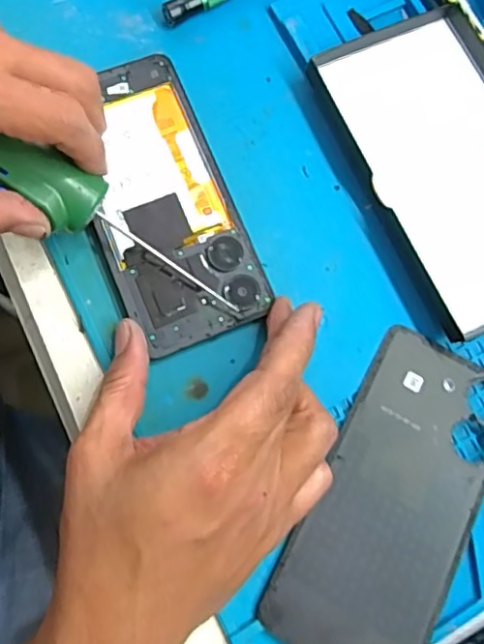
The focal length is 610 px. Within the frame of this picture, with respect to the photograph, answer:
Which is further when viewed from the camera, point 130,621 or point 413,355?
point 413,355

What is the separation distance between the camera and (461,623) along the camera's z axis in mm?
339

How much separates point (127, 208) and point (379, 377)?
0.165m

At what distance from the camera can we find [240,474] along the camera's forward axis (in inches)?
10.48

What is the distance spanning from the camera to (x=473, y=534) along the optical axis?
345mm

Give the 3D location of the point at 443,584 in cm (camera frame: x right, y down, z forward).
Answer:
(9.4, 12.1, 32.8)

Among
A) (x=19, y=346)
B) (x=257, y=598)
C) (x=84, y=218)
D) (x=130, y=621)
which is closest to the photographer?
(x=130, y=621)

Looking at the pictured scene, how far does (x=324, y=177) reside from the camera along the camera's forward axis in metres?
0.354

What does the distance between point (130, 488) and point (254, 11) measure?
28.4 cm

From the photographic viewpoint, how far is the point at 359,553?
1.073 ft

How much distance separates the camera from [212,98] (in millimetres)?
345

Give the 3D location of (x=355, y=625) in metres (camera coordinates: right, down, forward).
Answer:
(0.051, 0.137, 0.320)

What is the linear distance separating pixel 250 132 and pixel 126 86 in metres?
0.078

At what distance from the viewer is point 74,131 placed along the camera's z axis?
253 mm

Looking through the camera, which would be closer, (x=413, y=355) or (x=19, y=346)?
(x=413, y=355)

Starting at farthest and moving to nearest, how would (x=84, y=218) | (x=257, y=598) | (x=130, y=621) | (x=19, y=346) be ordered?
1. (x=19, y=346)
2. (x=257, y=598)
3. (x=84, y=218)
4. (x=130, y=621)

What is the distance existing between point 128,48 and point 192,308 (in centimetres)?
16.5

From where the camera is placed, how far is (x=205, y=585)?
0.276 m

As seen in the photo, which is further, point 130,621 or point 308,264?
point 308,264

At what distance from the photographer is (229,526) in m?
0.268

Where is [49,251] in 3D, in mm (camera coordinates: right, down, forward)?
(-108, -40, 327)

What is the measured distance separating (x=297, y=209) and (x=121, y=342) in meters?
0.126

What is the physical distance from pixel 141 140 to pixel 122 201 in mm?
38
